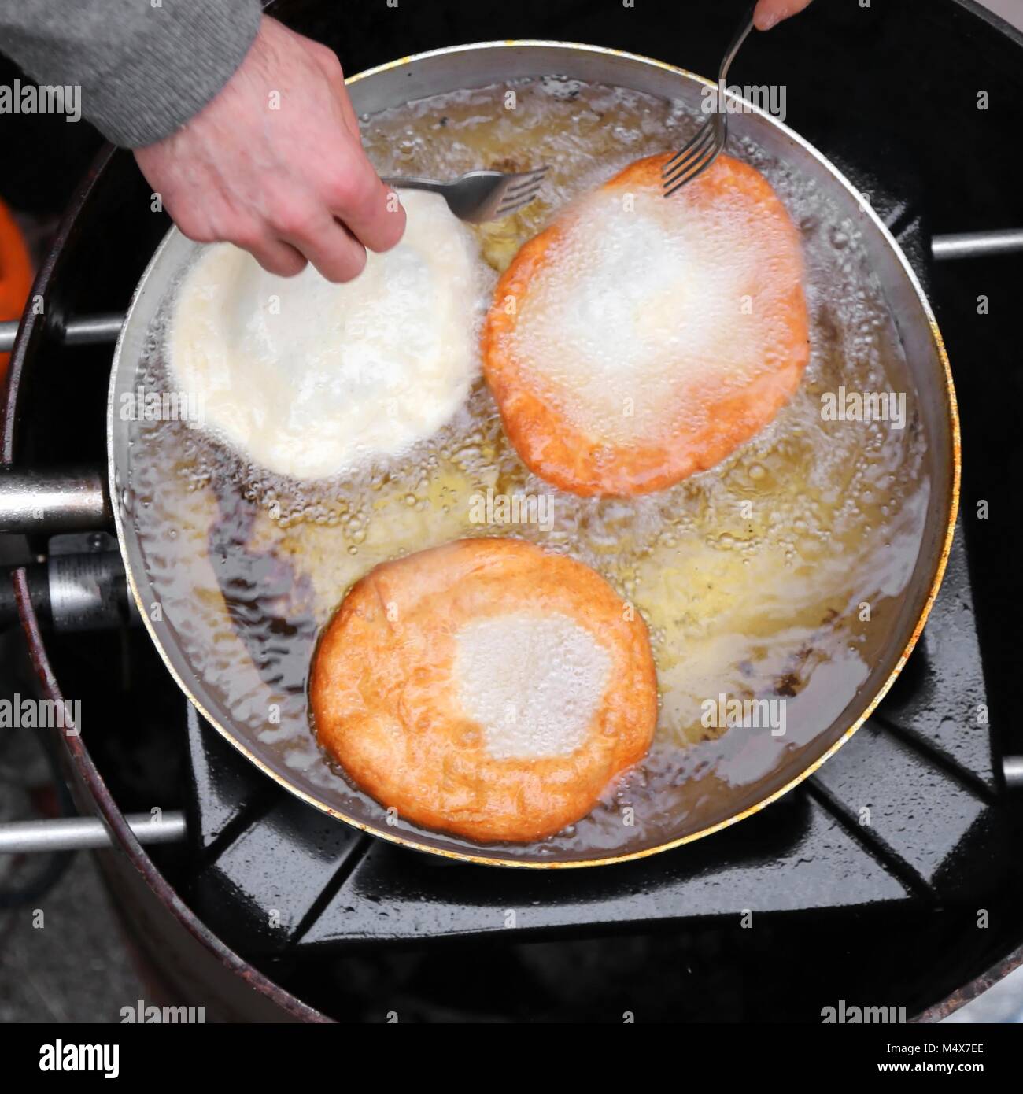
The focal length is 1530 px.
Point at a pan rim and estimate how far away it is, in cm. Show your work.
Location: (730, 819)
Endpoints: (198, 708), (927, 308)
Size in pixels = √((927 - 198)² + (708 - 308)²) = 832 px
Real size ≈ 40.9 cm
Depth = focal length × real size / size in pixels = 1530 × 40.9 / 832 = 75.2 cm
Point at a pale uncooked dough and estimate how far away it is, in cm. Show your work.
Location: (331, 348)
Endpoints: (182, 389), (482, 304)
Size in pixels = √((482 - 182)² + (389 - 304)²) = 312 px
Real size ≈ 15.7 cm
Depth = focal length × real size / size in pixels = 1530 × 15.7 / 312 = 77.0 cm
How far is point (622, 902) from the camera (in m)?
0.792
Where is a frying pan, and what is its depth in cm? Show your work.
Location: (777, 146)
Endpoints: (127, 574), (928, 311)
Size in pixels = √((928 - 127)² + (574 - 311)²) = 843 px
Real size ≈ 42.6 cm
Depth = focal length × real size / size in pixels = 1530 × 42.6 / 843 = 77.3 cm
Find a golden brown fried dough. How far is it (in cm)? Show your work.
Location: (650, 328)
Endpoints: (526, 463), (775, 197)
Size in pixels = √((775 - 526)² + (463 - 197)²) = 364 px
Real size ≈ 18.4 cm
Depth = focal length × real size / size in pixels = 1530 × 18.4 / 364 = 77.3 cm
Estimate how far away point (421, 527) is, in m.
0.772
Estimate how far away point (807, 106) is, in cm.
92.0
